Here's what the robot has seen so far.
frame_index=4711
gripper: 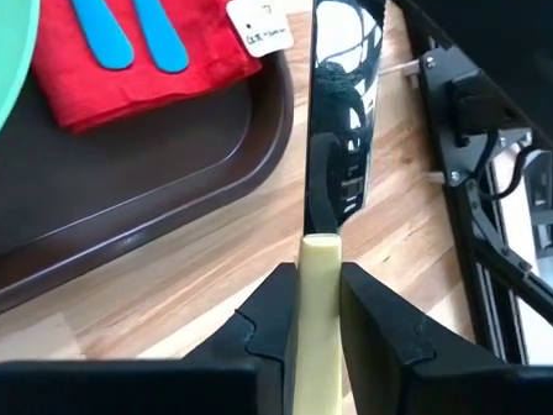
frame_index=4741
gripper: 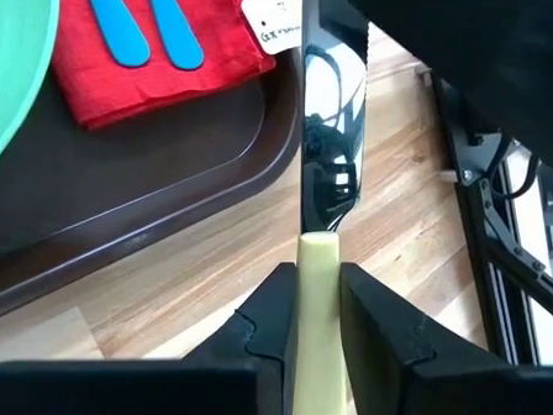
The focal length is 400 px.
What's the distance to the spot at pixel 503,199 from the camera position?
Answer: I'd estimate 16.3 inches.
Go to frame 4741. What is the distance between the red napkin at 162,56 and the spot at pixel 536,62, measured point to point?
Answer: Roughly 7.3 inches.
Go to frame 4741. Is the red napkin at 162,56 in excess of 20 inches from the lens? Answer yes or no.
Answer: no
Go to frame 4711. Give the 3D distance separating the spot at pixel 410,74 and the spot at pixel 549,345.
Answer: Straight line: 17.9 inches.
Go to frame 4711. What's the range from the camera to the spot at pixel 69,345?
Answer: The camera is 8.2 inches from the spot at pixel 69,345.
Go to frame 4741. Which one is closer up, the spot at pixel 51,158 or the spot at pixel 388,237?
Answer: The spot at pixel 51,158 is closer.
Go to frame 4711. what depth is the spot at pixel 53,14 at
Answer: It's roughly 7.5 inches from the lens.
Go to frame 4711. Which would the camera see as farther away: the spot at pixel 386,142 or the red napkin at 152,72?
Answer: I'd go with the spot at pixel 386,142.
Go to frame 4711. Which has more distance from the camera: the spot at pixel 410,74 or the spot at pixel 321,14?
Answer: The spot at pixel 410,74, I'd say.
